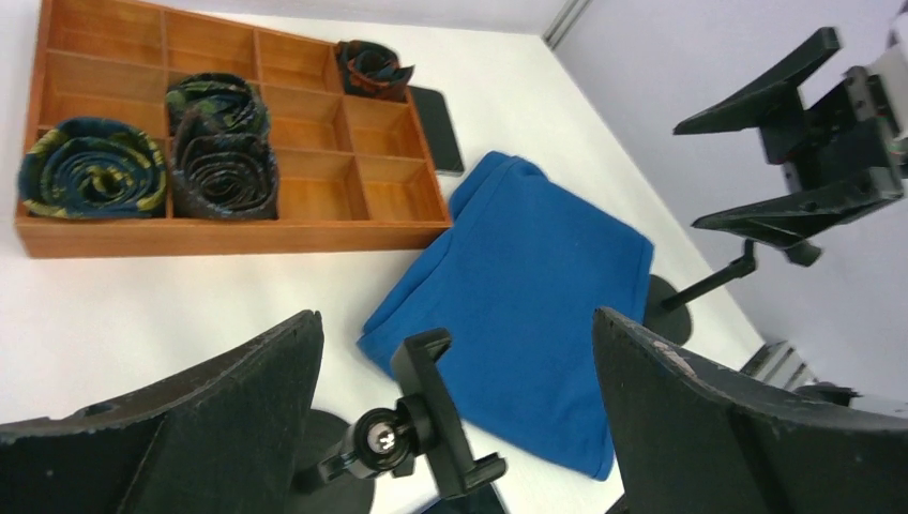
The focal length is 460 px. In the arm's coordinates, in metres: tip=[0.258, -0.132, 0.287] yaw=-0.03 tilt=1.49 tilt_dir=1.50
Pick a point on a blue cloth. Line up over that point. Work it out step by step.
Blue cloth: pixel (538, 259)
Where the gripper would land: (303, 465)
Error right in the picture ≈ 0.218 m
Error up in the picture ≈ 0.232 m
Picture right, in the arm's axes = (cos(yaw), sin(yaw)) = (cos(-0.03), sin(-0.03)) = (1.000, -0.030)
Picture up, in the arm's axes = (-sin(yaw), cos(yaw)) = (0.030, 1.000)
Move = error right · picture right + error up · picture up = 0.218 · (1.000, -0.030) + 0.232 · (0.030, 1.000) = (0.225, 0.225) m
New position = tip + move = (0.258, -0.132) + (0.225, 0.225) = (0.483, 0.093) m
Length of the move = √(0.225² + 0.225²) = 0.318 m
Lined up before the move (within 0.02 m)? 0.318 ≥ 0.02, so no
